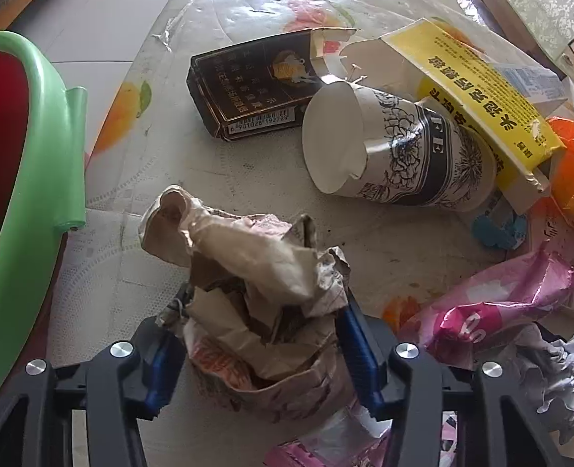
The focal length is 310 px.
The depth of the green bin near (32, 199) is 8.2 centimeters.
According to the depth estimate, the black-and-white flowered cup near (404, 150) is 11.0 centimeters from the camera.
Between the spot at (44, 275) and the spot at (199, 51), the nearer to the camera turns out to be the spot at (44, 275).
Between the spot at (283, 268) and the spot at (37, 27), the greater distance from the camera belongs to the spot at (37, 27).
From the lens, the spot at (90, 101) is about 59.4 centimeters away.
